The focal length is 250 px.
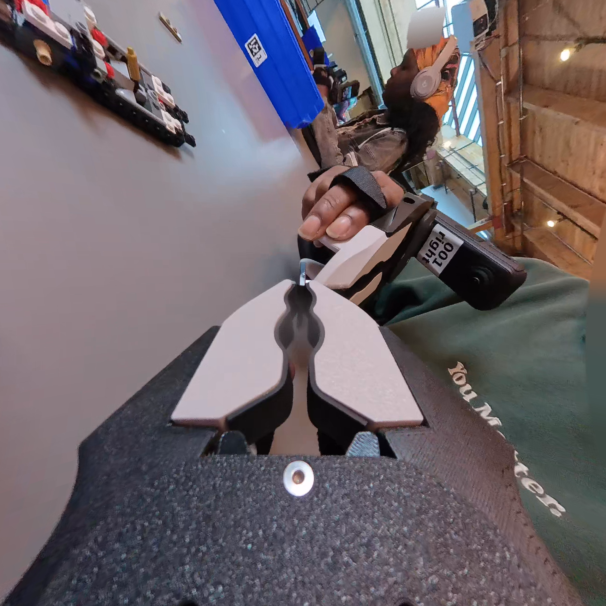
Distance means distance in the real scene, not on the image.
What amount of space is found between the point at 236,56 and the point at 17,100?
0.47 metres

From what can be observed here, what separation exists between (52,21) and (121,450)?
7.77 inches

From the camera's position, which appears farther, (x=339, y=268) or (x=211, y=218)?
(x=211, y=218)

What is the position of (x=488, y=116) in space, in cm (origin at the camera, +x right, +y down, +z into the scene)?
(298.6, -300.6, 410.1)

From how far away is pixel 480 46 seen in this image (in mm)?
3386

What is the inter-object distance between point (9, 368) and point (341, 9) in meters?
6.77

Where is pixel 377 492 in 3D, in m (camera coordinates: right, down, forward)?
(0.014, 0.035, 0.047)

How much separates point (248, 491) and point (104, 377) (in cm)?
9.4

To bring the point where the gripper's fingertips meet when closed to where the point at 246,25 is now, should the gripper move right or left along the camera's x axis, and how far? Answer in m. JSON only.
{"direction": "left", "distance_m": 0.107}

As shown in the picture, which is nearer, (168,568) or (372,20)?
(168,568)

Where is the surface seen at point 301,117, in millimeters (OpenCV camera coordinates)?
(-4, -412, 565)

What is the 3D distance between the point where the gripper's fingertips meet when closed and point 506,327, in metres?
0.26

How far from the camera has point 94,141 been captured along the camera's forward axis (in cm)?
14.2

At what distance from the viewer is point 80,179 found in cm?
12.7

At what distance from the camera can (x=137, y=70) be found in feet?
0.55

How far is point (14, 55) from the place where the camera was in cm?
12.1

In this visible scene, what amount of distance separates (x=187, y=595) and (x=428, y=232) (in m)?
0.26

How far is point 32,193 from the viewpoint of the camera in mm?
108

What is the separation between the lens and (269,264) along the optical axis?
0.27m

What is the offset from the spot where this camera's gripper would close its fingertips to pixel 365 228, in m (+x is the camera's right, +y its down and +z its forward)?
(0.040, -0.037, 0.015)

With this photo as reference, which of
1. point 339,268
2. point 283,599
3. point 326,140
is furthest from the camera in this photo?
point 326,140

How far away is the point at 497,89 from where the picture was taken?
3911 millimetres

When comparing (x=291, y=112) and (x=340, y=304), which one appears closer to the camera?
(x=340, y=304)

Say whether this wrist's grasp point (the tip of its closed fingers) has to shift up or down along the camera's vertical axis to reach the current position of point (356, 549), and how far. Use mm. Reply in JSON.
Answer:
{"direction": "down", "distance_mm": 49}

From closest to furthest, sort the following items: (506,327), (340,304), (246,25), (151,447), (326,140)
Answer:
(151,447) < (340,304) < (506,327) < (246,25) < (326,140)

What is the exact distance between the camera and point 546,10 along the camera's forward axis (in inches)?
121.28

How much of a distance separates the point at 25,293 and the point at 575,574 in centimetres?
32.4
